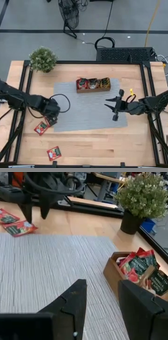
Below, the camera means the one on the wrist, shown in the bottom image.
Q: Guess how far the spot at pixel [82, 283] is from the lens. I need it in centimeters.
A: 9.4
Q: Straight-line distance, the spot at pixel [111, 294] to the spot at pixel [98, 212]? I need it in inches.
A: 16.9
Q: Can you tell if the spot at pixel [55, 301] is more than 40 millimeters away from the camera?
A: Yes
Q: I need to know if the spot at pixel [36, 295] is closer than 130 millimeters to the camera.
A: No
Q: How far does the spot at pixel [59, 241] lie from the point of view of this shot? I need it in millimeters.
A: 437
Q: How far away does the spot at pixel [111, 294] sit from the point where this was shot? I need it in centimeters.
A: 32.8
